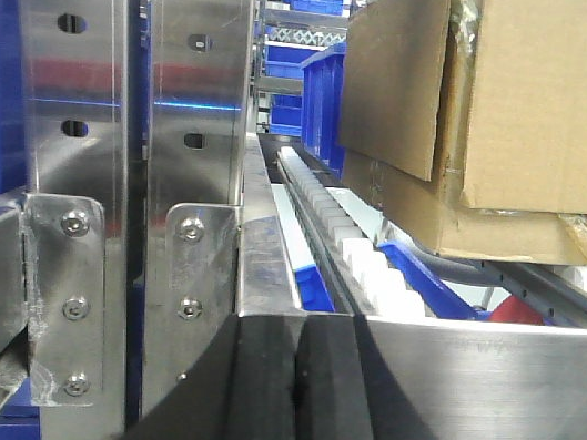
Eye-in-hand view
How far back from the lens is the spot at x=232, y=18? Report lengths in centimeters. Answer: About 26.0 cm from the camera.
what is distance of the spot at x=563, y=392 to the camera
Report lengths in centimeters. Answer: The depth is 20.7 cm.
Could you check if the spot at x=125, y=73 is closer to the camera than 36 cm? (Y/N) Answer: Y
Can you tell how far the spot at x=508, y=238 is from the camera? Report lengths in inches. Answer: It's roughly 15.8 in from the lens.
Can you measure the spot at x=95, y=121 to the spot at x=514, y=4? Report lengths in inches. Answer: ~10.6 in
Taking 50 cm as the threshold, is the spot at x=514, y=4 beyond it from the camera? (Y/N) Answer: N
